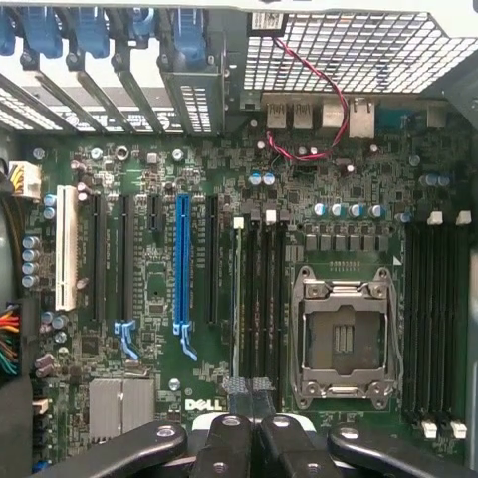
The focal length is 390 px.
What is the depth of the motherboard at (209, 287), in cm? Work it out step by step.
Real size ≈ 31.1 cm
Edges: (29, 288), (462, 286)
Size in the image = √((462 - 29)² + (288 - 286)²) = 433 px
Distance from the camera = focal length · real size / size in the image = 390 · 31.1 / 433 = 28.0 cm
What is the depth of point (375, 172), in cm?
28.2
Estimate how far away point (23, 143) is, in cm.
28.0
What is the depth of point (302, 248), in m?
0.28
